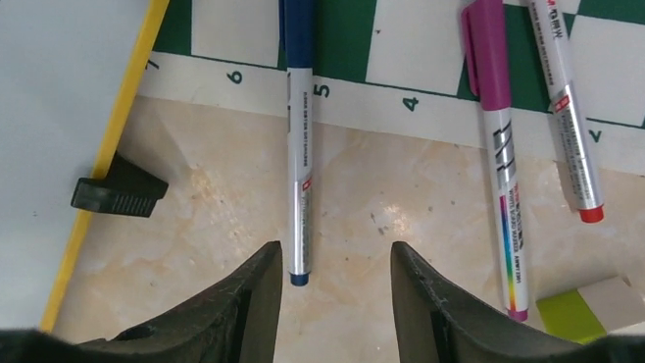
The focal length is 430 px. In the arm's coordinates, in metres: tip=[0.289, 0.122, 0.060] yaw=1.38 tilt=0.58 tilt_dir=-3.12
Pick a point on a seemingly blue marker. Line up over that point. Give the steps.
Seemingly blue marker: at (300, 17)
Where the gripper would land: (353, 206)
Gap right in the image ≈ -0.019 m
Gap up in the image ≈ 0.079 m
Image right, in the arm's axes = (cos(yaw), sin(yaw)) = (cos(1.38), sin(1.38)) = (0.190, 0.982)
Image up, in the arm's axes = (-sin(yaw), cos(yaw)) = (-0.982, 0.190)
Move = gap right · image right + gap up · image up = -0.019 · (0.190, 0.982) + 0.079 · (-0.982, 0.190) = (-0.081, -0.004) m
Target = tip + move = (0.289, 0.122) + (-0.081, -0.004) = (0.208, 0.118) m
Distance to move = √((-0.081)² + (-0.004)²) = 0.081 m
Lined up before moving (within 0.02 m)? 0.081 ≥ 0.02, so no
